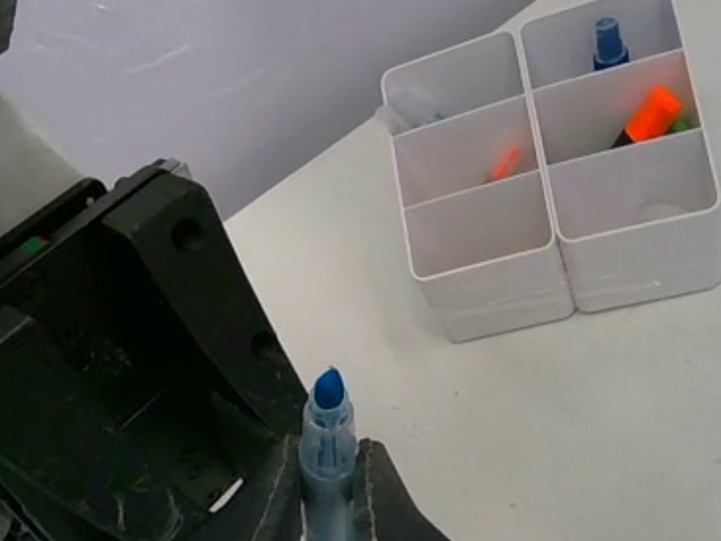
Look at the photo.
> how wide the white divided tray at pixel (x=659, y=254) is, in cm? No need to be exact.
about 19 cm
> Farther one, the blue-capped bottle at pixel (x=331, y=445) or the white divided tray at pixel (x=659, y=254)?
the white divided tray
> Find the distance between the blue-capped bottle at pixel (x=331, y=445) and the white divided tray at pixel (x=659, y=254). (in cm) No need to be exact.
about 40 cm
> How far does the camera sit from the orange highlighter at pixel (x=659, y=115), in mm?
about 470 mm
